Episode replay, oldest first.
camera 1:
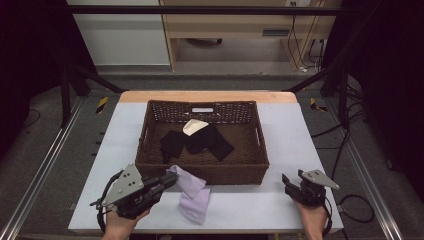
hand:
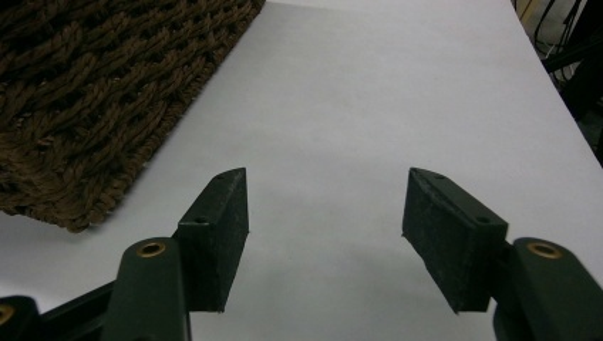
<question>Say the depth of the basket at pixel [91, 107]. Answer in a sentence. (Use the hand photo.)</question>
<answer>Along the camera's viewing axis, the basket at pixel [91, 107] is 11.5 centimeters out.</answer>
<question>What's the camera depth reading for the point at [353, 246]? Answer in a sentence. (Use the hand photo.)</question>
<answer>From where the picture was taken, the point at [353, 246] is about 12.4 centimeters away.</answer>
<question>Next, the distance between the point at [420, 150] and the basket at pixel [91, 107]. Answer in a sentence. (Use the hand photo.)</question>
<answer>The point at [420, 150] and the basket at pixel [91, 107] sit about 14.8 centimeters from each other.</answer>
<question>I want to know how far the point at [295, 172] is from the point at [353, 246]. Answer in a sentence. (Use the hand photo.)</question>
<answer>The segment joining the point at [295, 172] and the point at [353, 246] has a length of 4.6 centimeters.</answer>
